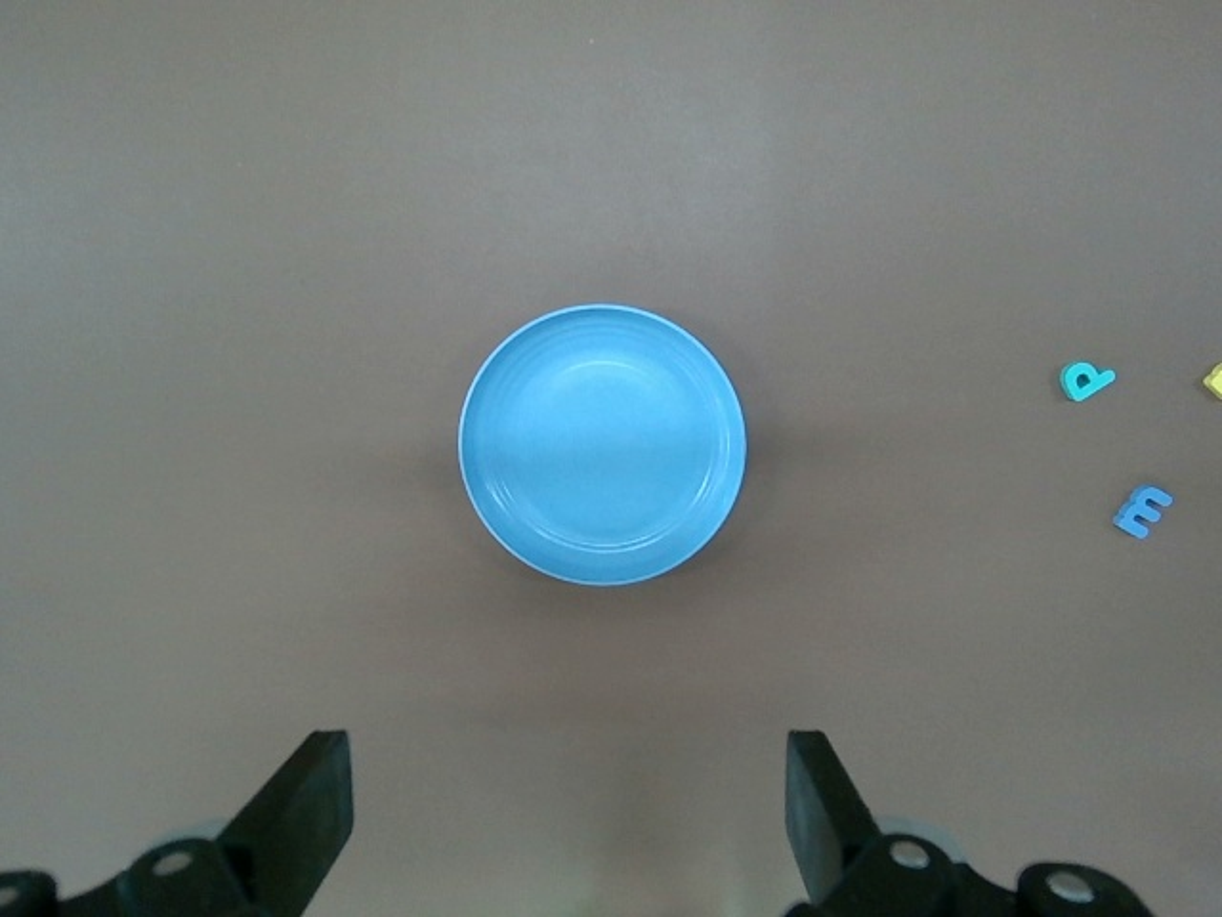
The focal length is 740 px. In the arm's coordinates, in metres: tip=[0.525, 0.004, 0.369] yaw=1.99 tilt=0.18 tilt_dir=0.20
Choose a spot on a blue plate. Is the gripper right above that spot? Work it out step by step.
Blue plate: at (600, 430)
Where the gripper would land: (622, 417)
Offset right in the image ≈ -0.015 m
Offset up in the image ≈ -0.009 m
Image right, in the arm's axes = (cos(yaw), sin(yaw)) = (cos(1.99), sin(1.99)) = (-0.407, 0.913)
Image up, in the arm's axes = (-sin(yaw), cos(yaw)) = (-0.913, -0.407)
Move = offset right × image right + offset up × image up = -0.015 × (-0.407, 0.913) + (-0.009) × (-0.913, -0.407) = (0.014, -0.010) m
Goal = tip + move = (0.525, 0.004) + (0.014, -0.010) = (0.539, -0.006) m
Distance to move = √(0.014² + (-0.010)²) = 0.017 m
Lined up (within 0.02 m)? 0.017 < 0.02, so yes
